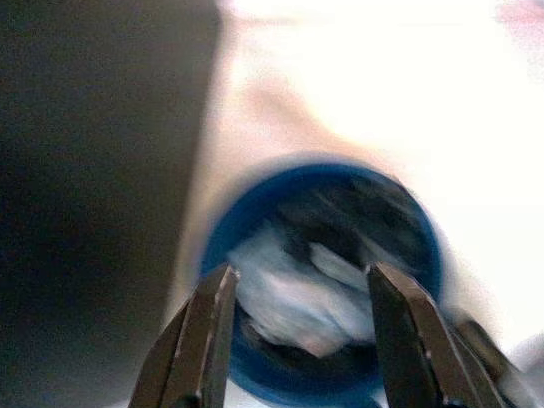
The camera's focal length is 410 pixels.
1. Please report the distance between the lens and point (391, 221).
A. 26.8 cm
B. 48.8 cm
B. 48.8 cm
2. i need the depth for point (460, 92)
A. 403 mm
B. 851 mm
B. 851 mm
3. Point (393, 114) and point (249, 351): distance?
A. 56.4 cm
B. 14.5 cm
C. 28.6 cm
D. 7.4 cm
A. 56.4 cm
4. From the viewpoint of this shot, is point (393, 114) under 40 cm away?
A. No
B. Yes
A. No
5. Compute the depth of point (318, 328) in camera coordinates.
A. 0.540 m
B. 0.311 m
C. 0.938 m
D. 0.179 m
A. 0.540 m
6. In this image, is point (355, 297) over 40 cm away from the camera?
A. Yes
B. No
A. Yes
